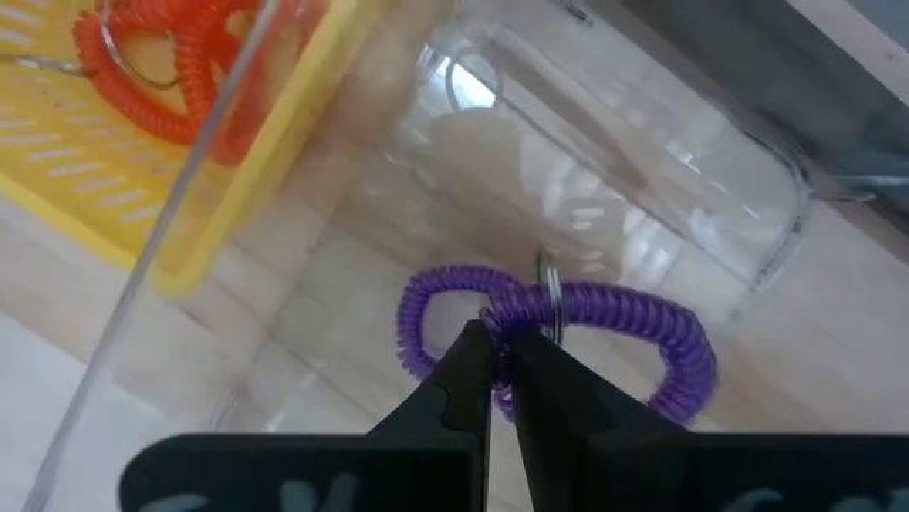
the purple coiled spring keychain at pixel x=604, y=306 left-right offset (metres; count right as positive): 0.024
